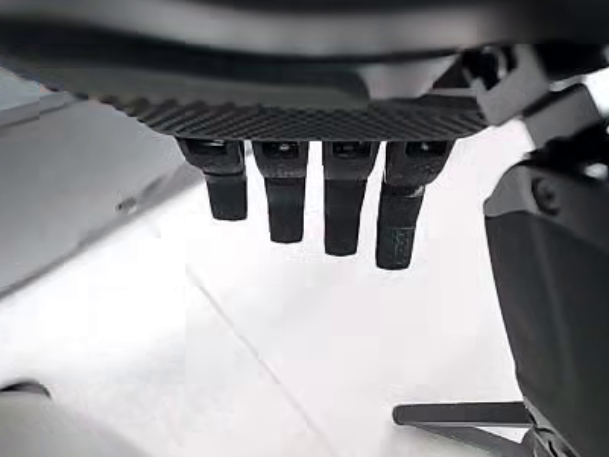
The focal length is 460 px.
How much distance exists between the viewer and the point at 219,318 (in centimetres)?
60.6

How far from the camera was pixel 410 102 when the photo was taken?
0.236 feet

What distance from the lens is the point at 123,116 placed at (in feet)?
1.049

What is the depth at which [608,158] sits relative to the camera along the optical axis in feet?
0.188

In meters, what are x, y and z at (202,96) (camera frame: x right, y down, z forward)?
(-0.013, -0.017, 0.063)

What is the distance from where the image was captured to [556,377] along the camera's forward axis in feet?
0.246

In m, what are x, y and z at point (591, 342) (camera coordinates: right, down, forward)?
(0.041, 0.016, 0.065)

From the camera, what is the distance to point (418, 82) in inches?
2.33

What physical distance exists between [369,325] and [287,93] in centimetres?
64.5

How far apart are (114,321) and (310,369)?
259 mm

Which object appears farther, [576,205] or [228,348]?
[228,348]

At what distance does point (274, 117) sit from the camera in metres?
0.080

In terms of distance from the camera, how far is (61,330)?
518mm

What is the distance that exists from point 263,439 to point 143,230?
319mm

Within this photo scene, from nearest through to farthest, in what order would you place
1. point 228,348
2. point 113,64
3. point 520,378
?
point 113,64 → point 520,378 → point 228,348

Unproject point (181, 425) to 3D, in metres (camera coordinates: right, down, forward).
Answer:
(-0.144, 0.231, 0.519)

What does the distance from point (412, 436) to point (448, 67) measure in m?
0.691

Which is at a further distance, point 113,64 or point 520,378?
point 520,378

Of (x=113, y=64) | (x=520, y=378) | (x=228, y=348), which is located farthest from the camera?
(x=228, y=348)

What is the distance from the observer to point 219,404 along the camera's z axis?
21.71 inches

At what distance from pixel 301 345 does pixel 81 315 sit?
10.92 inches

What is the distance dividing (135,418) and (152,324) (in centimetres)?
11.6

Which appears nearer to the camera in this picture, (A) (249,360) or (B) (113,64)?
(B) (113,64)
